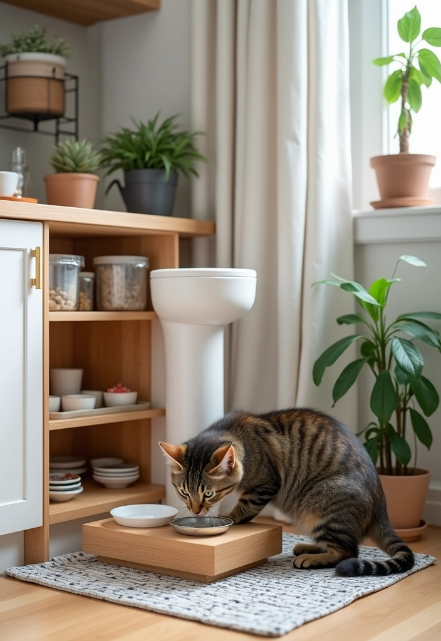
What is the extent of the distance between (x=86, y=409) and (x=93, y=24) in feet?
6.08

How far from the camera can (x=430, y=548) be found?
2.66m

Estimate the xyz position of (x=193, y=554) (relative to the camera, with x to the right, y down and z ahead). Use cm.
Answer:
(-7, 62, 220)

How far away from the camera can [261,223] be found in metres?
3.10

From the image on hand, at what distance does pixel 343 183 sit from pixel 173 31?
1037 mm

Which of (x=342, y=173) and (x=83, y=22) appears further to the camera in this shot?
(x=83, y=22)

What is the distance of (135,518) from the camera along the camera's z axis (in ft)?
7.77

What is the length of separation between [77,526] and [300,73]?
5.73ft

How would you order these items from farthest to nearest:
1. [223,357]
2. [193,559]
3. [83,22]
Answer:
[83,22]
[223,357]
[193,559]

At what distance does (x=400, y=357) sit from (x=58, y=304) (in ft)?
3.63

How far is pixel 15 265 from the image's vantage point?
242cm

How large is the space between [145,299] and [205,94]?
88 centimetres

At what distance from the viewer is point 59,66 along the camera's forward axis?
3.23 m

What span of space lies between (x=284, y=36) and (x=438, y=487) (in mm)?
1710

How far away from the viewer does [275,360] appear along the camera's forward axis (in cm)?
319

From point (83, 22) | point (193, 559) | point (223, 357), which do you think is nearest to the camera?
point (193, 559)

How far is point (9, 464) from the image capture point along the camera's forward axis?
2.41 metres

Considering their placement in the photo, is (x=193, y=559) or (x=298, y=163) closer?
(x=193, y=559)

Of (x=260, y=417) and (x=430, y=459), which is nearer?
(x=260, y=417)

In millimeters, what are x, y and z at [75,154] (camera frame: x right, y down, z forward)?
(-515, -591, 2955)

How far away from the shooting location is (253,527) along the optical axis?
2391 mm

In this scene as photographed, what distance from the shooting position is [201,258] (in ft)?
10.8

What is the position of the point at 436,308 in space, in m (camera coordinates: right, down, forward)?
(0.78, -0.04, 2.98)
